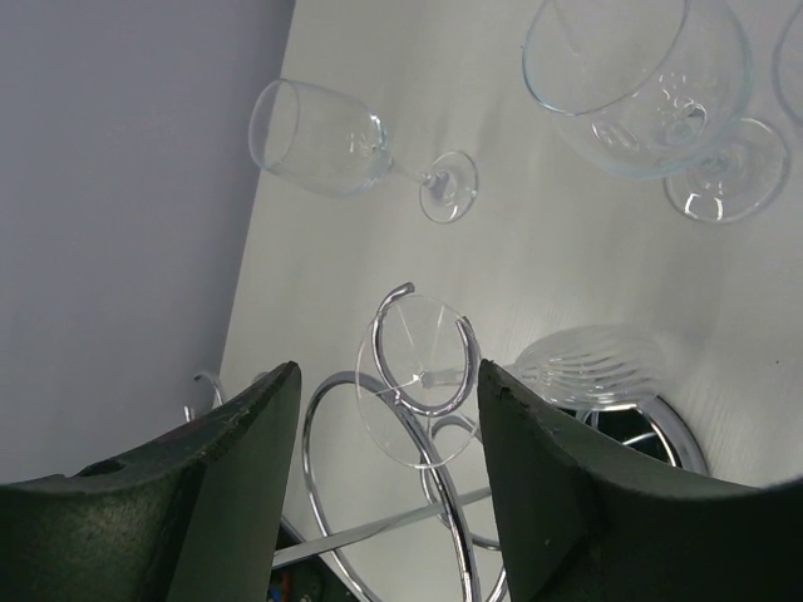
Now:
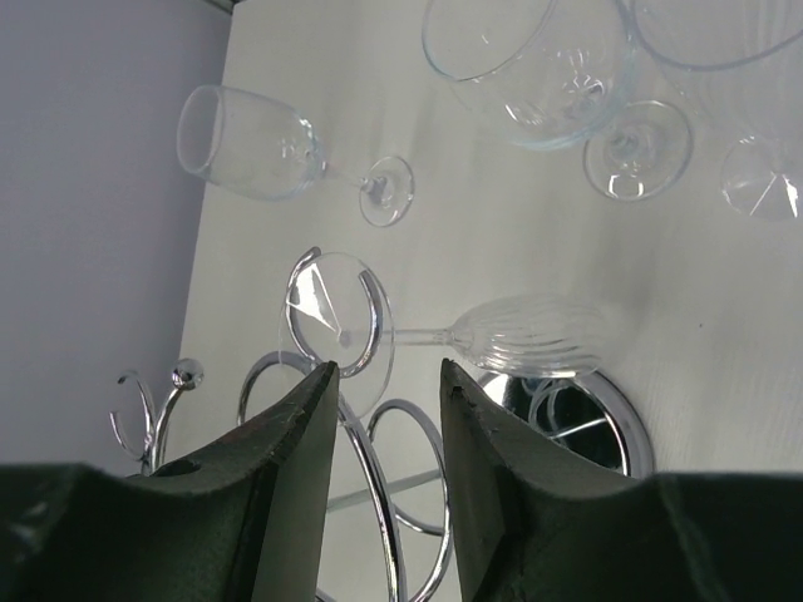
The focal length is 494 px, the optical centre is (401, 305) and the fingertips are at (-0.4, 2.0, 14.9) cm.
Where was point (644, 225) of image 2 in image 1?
[720, 251]
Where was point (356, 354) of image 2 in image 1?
[442, 397]
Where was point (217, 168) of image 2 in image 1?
[287, 163]
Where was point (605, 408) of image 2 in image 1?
[662, 431]
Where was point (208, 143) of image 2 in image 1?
[282, 139]
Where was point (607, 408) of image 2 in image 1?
[665, 432]
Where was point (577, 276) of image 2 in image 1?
[643, 296]
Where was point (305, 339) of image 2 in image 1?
[389, 369]
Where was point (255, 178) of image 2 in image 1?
[321, 173]
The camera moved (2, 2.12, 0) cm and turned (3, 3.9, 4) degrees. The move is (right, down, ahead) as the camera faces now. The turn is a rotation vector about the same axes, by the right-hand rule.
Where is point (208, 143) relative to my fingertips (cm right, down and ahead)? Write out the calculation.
Match in image 1: (282, 139)
Lens distortion: small
Corrected for the turn = (282, 139) rotated by (-3, -3.9, -4) degrees = (237, 174)
Disparity in y = 174 − 143 = 31 px
Pixels from centre = 174 − 305 = -131 px
Depth = (focal length × move down − pixels from centre × move ahead) ÷ disparity = (494 × 2.12 − (-131) × 0) ÷ 31 = (1047.28 − 0) ÷ 31 = 1047.28 ÷ 31 = 33.8 cm
Right of the camera = (x − centre x) × depth ÷ focal length = (208 − 401) × 33.8 ÷ 494 = -13.2 cm
Down from the camera = (y − centre y) × depth ÷ focal length = (143 − 305) × 33.8 ÷ 494 = -11.1 cm
Offset = (right, down, depth) − fingertips = (-13.2, -11.1, 33.8) − (-0.4, 2.0, 14.9) = (-12.8, -13.1, 18.9) cm
Between the fingers? no
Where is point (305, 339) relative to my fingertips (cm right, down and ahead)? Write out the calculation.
Match in image 1: (389, 369)
Lens distortion: small
Corrected for the turn = (389, 369) rotated by (-3, -3.9, -4) degrees = (360, 398)
Disparity in y = 398 − 339 = 59 px
Pixels from centre = 398 − 305 = 93 px
Depth = (focal length × move down − pixels from centre × move ahead) ÷ disparity = (494 × 2.12 − 93 × 0) ÷ 59 = (1047.28 − 0) ÷ 59 = 1047.28 ÷ 59 = 17.8 cm
Right of the camera = (x − centre x) × depth ÷ focal length = (305 − 401) × 17.8 ÷ 494 = -3.5 cm
Down from the camera = (y − centre y) × depth ÷ focal length = (339 − 305) × 17.8 ÷ 494 = 1.2 cm
Offset = (right, down, depth) − fingertips = (-3.5, 1.2, 17.8) − (-0.4, 2.0, 14.9) = (-3.1, -0.8, 2.9) cm
Between the fingers? no
